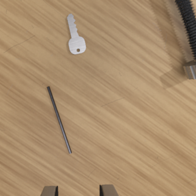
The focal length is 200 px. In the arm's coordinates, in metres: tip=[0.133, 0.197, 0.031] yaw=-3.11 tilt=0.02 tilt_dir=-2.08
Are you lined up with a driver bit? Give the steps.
Driver bit: pixel (59, 119)
Going straight down, the gripper lands at: (76, 135)
Error right in the picture ≈ -0.019 m
Error up in the picture ≈ 0.022 m
Picture right, in the arm's axes = (cos(yaw), sin(yaw)) = (cos(-3.11), sin(-3.11)) = (-1.000, -0.032)
Picture up, in the arm's axes = (-sin(yaw), cos(yaw)) = (0.032, -1.000)
Move = error right · picture right + error up · picture up = -0.019 · (-1.000, -0.032) + 0.022 · (0.032, -1.000) = (0.020, -0.021) m
Target = tip + move = (0.133, 0.197) + (0.020, -0.021) = (0.153, 0.176) m
Distance to move = √(0.020² + (-0.021)²) = 0.029 m
Lined up (within 0.02 m)? 0.029 ≥ 0.02, so no
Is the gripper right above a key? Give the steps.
Key: pixel (75, 38)
Going straight down, the gripper lands at: (76, 135)
Error right in the picture ≈ 0.003 m
Error up in the picture ≈ 0.114 m
Picture right, in the arm's axes = (cos(yaw), sin(yaw)) = (cos(-3.11), sin(-3.11)) = (-1.000, -0.032)
Picture up, in the arm's axes = (-sin(yaw), cos(yaw)) = (0.032, -1.000)
Move = error right · picture right + error up · picture up = 0.003 · (-1.000, -0.032) + 0.114 · (0.032, -1.000) = (0.001, -0.114) m
Target = tip + move = (0.133, 0.197) + (0.001, -0.114) = (0.134, 0.083) m
Distance to move = √(0.001² + (-0.114)²) = 0.114 m
Lined up (within 0.02 m)? 0.114 ≥ 0.02, so no
